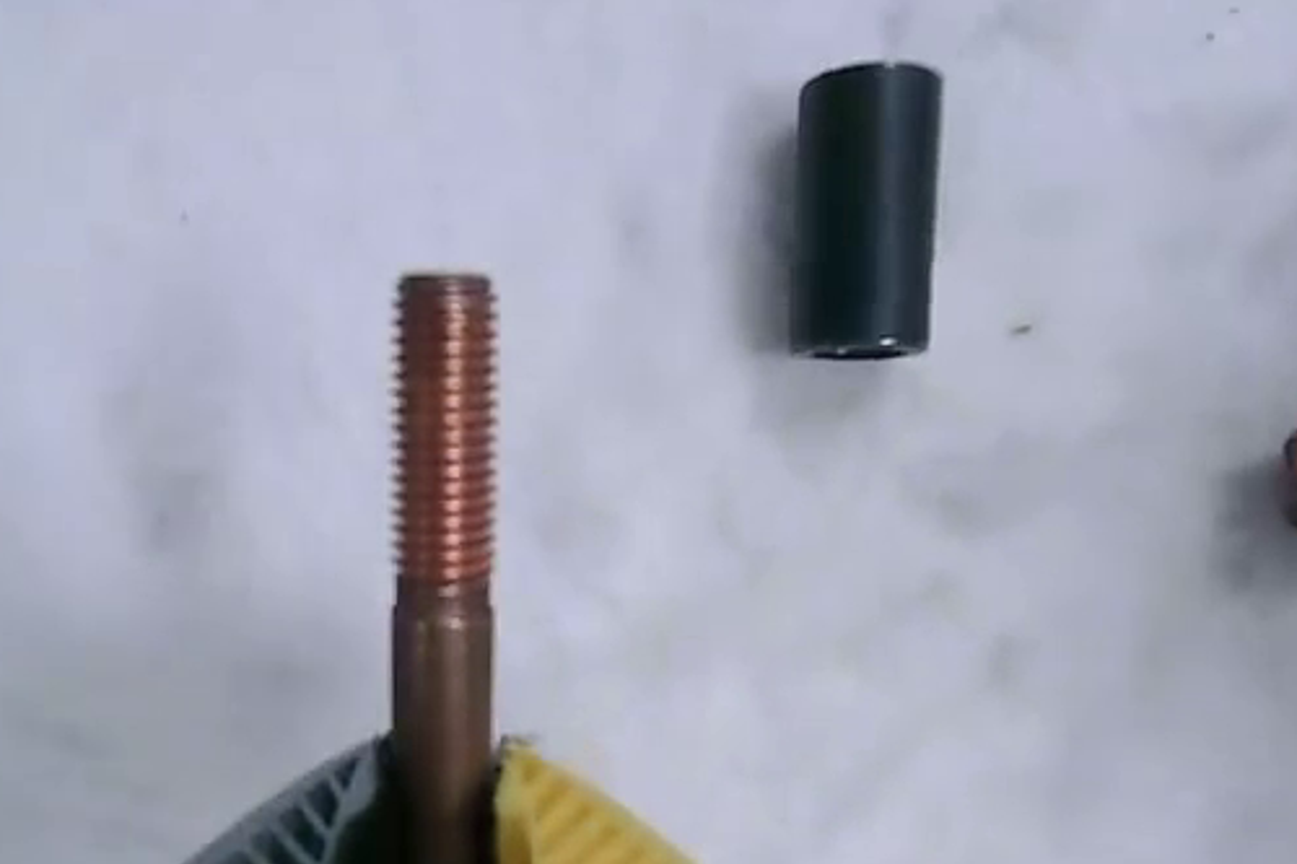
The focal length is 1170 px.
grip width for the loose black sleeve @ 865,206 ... 17 mm.
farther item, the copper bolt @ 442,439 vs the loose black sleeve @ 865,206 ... The loose black sleeve.
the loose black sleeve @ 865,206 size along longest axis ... 36 mm.
